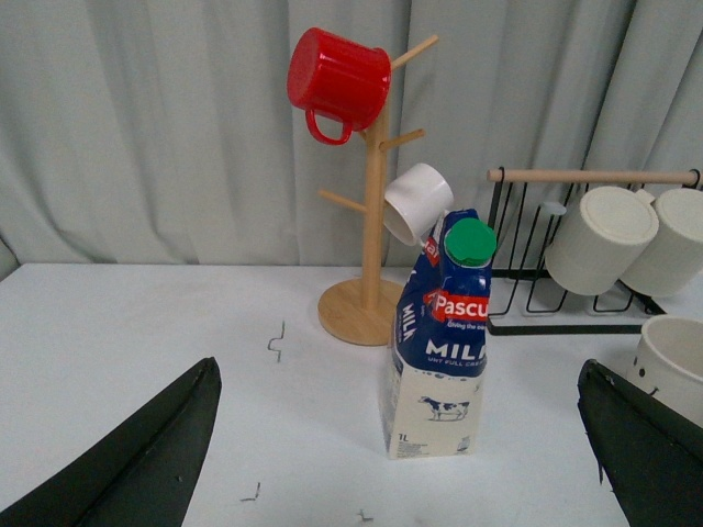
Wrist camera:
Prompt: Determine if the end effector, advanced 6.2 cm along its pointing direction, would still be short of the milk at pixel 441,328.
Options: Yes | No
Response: Yes

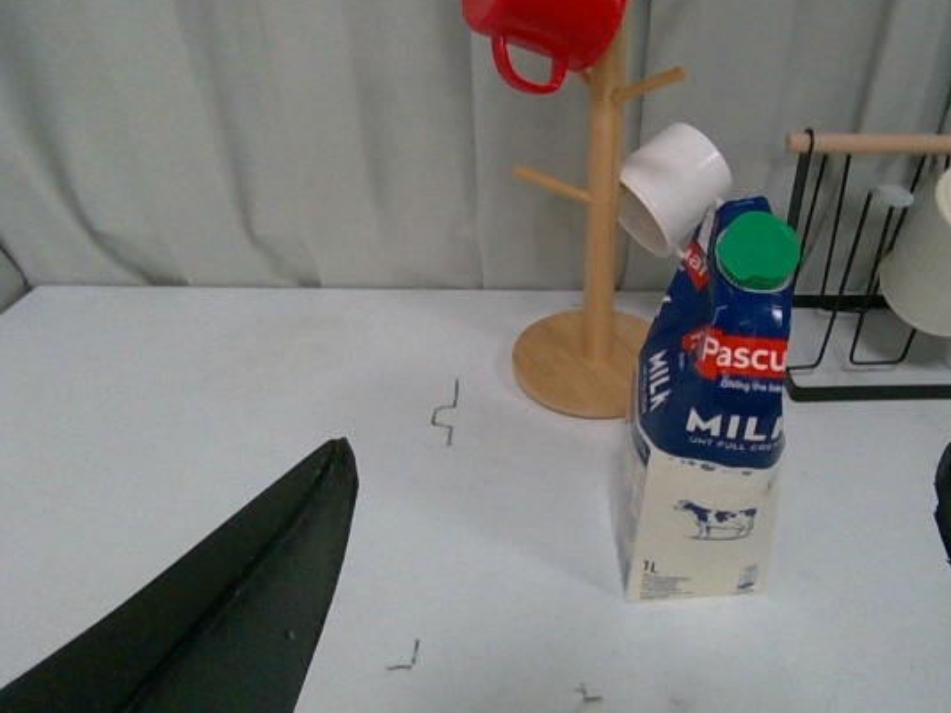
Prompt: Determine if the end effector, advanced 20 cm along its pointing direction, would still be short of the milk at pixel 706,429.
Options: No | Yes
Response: No

